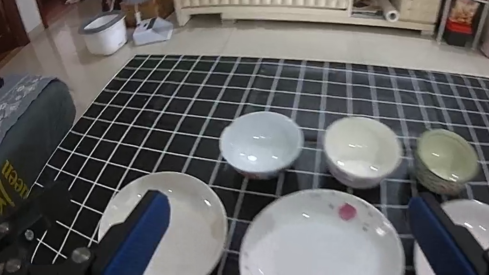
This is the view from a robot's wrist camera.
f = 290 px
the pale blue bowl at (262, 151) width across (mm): 112
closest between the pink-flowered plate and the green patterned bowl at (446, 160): pink-flowered plate
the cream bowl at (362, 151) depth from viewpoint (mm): 408
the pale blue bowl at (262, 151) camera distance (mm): 407
